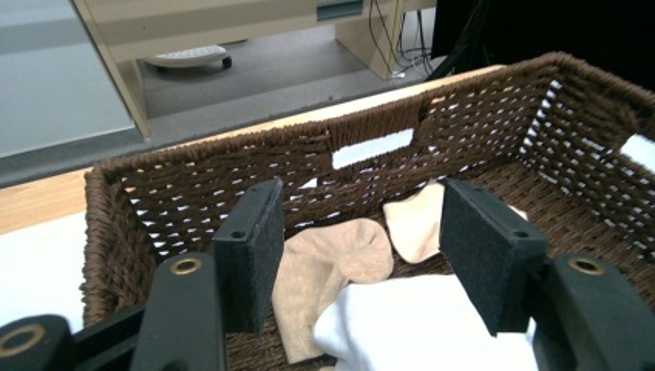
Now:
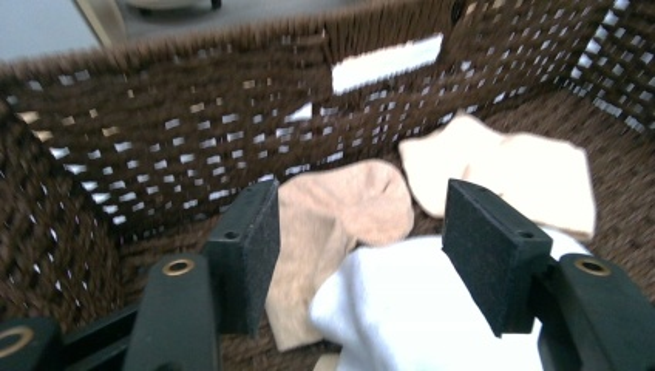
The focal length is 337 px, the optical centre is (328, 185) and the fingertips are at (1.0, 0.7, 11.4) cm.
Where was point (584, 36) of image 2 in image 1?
[524, 124]
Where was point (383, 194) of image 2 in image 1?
[370, 244]
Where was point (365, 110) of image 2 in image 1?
[356, 181]
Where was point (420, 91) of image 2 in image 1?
[398, 167]
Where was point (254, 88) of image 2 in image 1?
[277, 168]
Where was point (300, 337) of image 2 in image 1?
[305, 353]
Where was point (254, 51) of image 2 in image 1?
[279, 145]
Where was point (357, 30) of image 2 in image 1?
[350, 129]
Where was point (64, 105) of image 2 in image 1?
[153, 182]
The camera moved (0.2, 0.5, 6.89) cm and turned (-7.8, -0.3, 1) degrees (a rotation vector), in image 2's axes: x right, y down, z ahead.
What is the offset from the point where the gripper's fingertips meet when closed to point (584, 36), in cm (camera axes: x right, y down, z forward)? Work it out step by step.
Same point in image 1: (524, 124)
Lens distortion: small
Without the rotation = (524, 124) rotated by (7.8, 0.3, -1) degrees = (532, 71)
Shift in x = 532 − 584 = -52 px
Pixels from centre = 532 − 328 = 204 px
Depth = (focal length × move right − pixels from centre × move ahead) / shift = (337 × 0.2 − 204 × 6.89) / (-52) = (67.4 − 1405.56) / (-52) = -1338.16 / (-52) = 25.7 cm
Right of the camera ≈ 19.8 cm
Down from the camera ≈ -11.6 cm
From the fingertips = (right, down, depth) − fingertips = (19.8, -11.6, 25.7) − (1.0, 0.7, 11.4) = (18.8, -12.3, 14.3) cm
Would closing now pinch that exact spot? no
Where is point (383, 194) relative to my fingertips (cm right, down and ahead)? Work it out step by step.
Same point in image 1: (370, 244)
Lens distortion: small
Without the rotation = (370, 244) rotated by (7.8, 0.3, -1) degrees = (372, 197)
Shift in x = 372 − 383 = -11 px
Pixels from centre = 372 − 328 = 44 px
Depth = (focal length × move right − pixels from centre × move ahead) / shift = (337 × 0.2 − 44 × 6.89) / (-11) = (67.4 − 303.16) / (-11) = -235.76 / (-11) = 21.4 cm
Right of the camera = (x − centre x) × depth / focal length = (383 − 328) × 21.4 / 337 = 3.5 cm
Down from the camera = (y − centre y) × depth / focal length = (194 − 185) × 21.4 / 337 = 0.6 cm
From the fingertips = (right, down, depth) − fingertips = (3.5, 0.6, 21.4) − (1.0, 0.7, 11.4) = (2.5, -0.1, 10.0) cm
Would closing now pinch that exact spot? no
